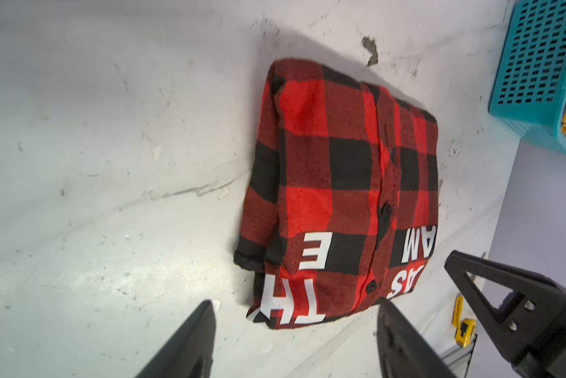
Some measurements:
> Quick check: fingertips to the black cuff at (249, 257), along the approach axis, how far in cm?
Roughly 9.9 cm
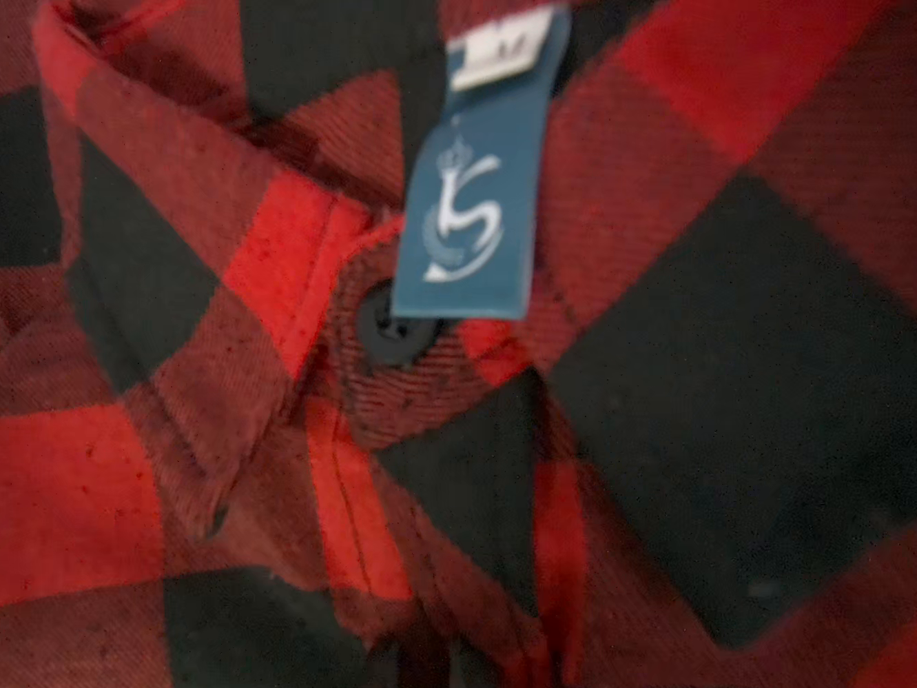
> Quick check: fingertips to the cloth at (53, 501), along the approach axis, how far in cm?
Roughly 2.1 cm
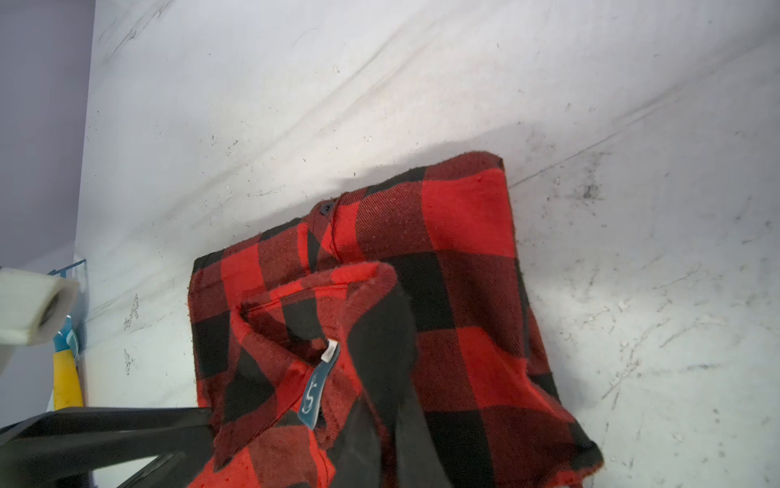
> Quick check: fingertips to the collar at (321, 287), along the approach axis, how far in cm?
Roughly 6.9 cm
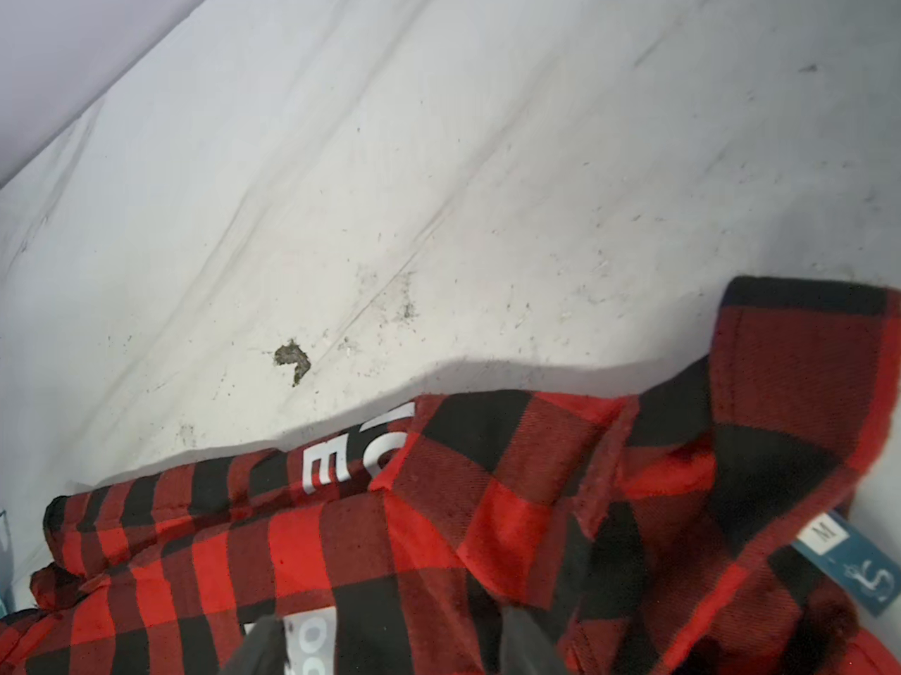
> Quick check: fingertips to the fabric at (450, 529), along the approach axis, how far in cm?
Roughly 8.1 cm
